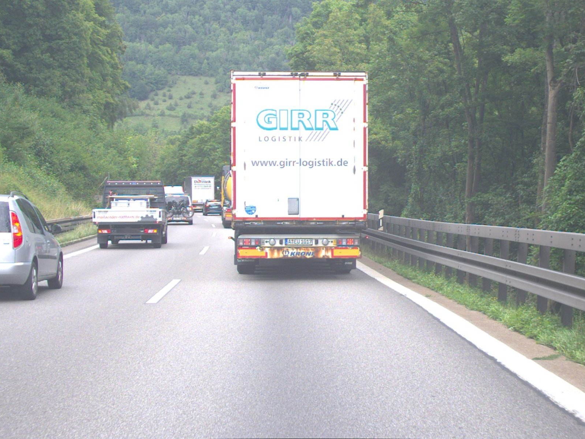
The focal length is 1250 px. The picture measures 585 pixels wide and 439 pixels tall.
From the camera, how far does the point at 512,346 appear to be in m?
12.6

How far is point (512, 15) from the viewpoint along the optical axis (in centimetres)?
3878

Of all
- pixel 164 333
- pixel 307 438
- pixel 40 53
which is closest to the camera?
pixel 307 438

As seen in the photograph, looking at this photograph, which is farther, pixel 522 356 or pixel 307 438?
pixel 522 356

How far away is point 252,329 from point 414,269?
11808 millimetres

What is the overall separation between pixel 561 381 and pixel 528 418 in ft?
5.69

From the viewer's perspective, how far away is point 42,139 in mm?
60094

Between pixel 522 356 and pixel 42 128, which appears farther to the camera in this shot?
pixel 42 128

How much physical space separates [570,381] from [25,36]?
7273cm

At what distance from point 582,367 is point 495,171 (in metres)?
36.4

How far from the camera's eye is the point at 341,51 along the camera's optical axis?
244 ft

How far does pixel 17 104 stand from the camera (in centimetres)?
7068

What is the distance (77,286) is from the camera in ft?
70.9

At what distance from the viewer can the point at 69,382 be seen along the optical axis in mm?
10220

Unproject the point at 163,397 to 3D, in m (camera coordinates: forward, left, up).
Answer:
(9.29, 0.96, -1.31)

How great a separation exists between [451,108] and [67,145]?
2429 centimetres

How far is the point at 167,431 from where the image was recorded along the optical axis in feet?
26.4

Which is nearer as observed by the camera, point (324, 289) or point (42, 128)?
point (324, 289)

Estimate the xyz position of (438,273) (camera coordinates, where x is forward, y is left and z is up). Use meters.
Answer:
(23.38, -2.72, -1.01)

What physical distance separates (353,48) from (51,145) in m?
19.9

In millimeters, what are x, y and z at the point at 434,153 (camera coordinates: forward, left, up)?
(55722, -6328, 2933)

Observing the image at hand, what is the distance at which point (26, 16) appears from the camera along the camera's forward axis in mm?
79636

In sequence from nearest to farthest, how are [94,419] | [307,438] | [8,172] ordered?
[307,438]
[94,419]
[8,172]
